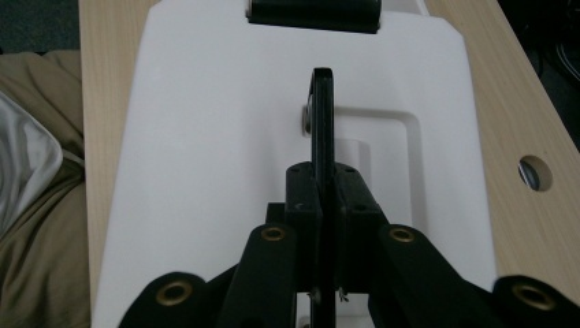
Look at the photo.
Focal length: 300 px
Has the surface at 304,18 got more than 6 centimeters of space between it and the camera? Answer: yes
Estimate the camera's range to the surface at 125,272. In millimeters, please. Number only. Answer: 102
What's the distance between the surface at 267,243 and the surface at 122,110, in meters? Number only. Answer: 0.323
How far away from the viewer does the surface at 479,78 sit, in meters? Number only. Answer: 0.420
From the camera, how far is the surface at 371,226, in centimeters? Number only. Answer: 7.5
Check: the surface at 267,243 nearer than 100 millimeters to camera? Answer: yes
